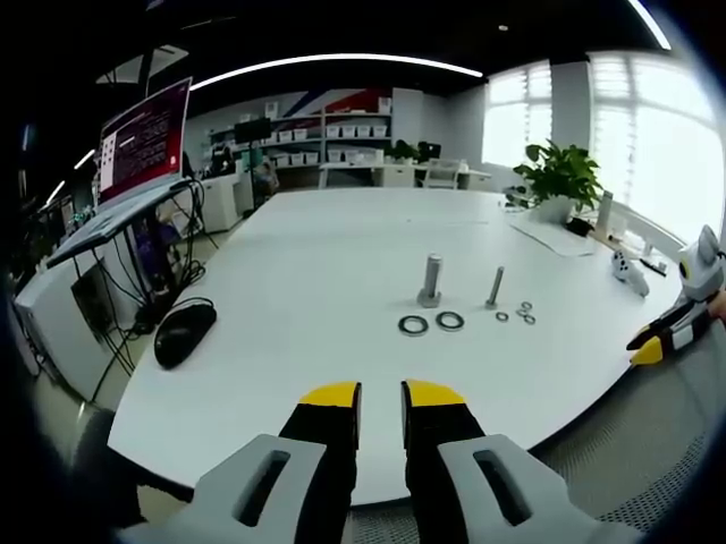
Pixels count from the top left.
Which one is more in the foreground, the spot at pixel (230, 347) or the spot at pixel (194, 134)? Answer in a sentence.
That's the spot at pixel (230, 347).
Which one is more in the foreground, the spot at pixel (479, 142) or the spot at pixel (294, 124)? Answer in a sentence.
That's the spot at pixel (479, 142).
Which one is more in the foreground, the spot at pixel (571, 278) or the spot at pixel (404, 139)? Answer in a sentence.
That's the spot at pixel (571, 278).
How far into the scene is the spot at pixel (220, 215), counting from the camera? Tell me briefly.
Depth: 2.70 m.
Taking depth into account, what's the distance between the spot at pixel (571, 278) and the spot at pixel (404, 139)? Tell me briefly.
Around 5.25 m, point to point.
I want to know how far the spot at pixel (230, 347) is from the spot at pixel (294, 124). Tell me briefly.
Best guess: 5.51 m.
